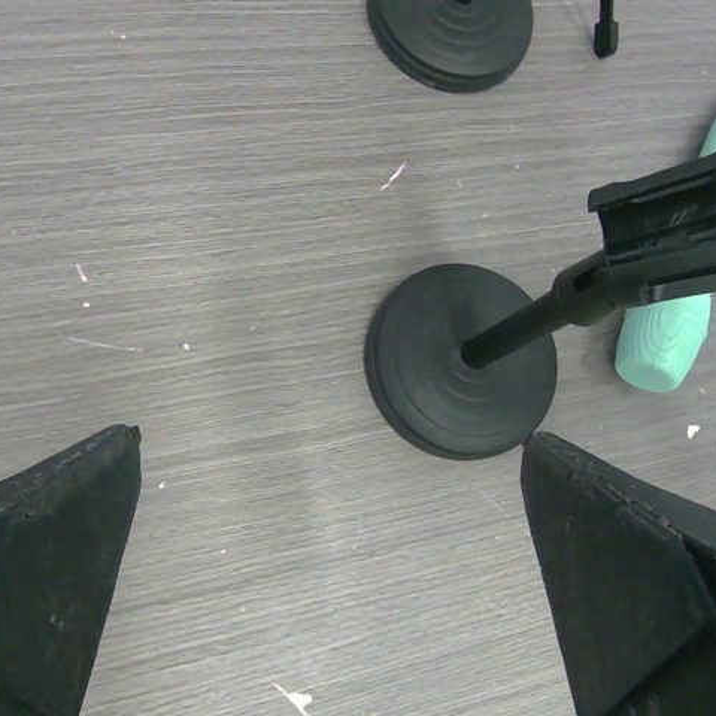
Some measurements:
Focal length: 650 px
**What is the projected distance from the fingertips to the teal green microphone at column 677, row 321 along the approach direction? (in centimetres)**
16.4 centimetres

**How far sideways must you move the gripper to be aligned with the stand at column 461, row 358? (in centimetres)**
Right 6.9 centimetres

**How much does the wrist need to advance for the fingertips to be even with the stand at column 461, row 358? (in centimetres)**
14.5 centimetres

**Where's the teal green microphone at column 677, row 321 relative to the claw, left or right?**
Right

